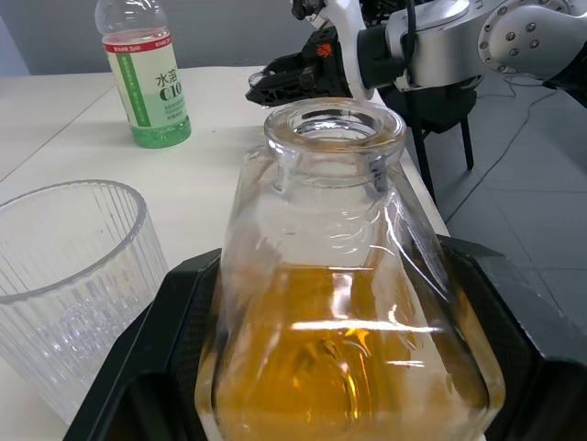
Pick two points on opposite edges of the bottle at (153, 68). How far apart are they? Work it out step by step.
Real span ≈ 5.8 cm
Edges: (116, 77), (176, 64)
Span in pixels = √((176 - 116)² + (77 - 64)²) = 61 px
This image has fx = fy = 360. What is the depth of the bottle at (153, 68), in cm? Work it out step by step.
Depth = focal length · real span / span in pixels = 360 · 5.8 / 61 = 34.2 cm
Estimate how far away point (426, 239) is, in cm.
8.4
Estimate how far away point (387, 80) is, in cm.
29.1
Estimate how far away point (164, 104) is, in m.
0.362
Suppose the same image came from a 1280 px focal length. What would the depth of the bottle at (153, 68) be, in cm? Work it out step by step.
Depth = focal length · real span / span in pixels = 1280 · 5.8 / 61 = 121.7 cm
